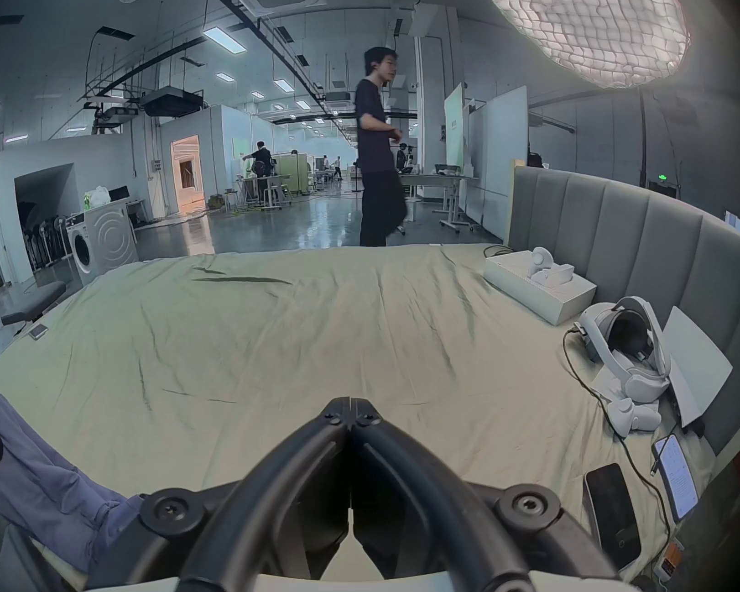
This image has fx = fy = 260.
Seen from the camera, the point at [235, 218] lies at a depth of 462.7 centimeters.
Seen from the camera, the point at [399, 123] lies at a depth of 597.9 centimeters.
Seen from the camera, the point at [515, 462] lies at a depth of 25.9 centimeters.
